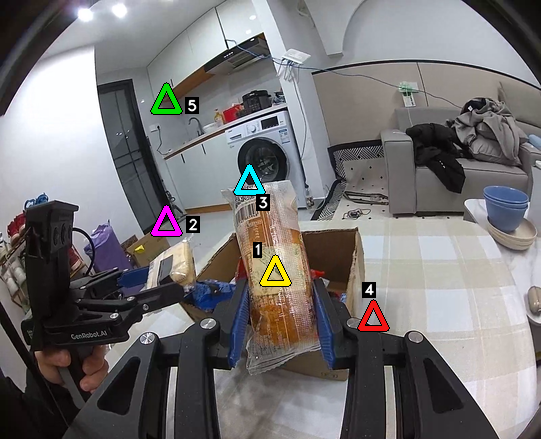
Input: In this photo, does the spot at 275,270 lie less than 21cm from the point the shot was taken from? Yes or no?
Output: Yes.
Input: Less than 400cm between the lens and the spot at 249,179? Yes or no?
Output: Yes.
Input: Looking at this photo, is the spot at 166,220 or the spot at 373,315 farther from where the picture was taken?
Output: The spot at 166,220.
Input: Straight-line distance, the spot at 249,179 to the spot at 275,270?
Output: 195.3cm.
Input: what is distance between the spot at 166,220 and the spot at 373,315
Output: 299.4cm.
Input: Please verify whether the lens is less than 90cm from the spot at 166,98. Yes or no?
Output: No.
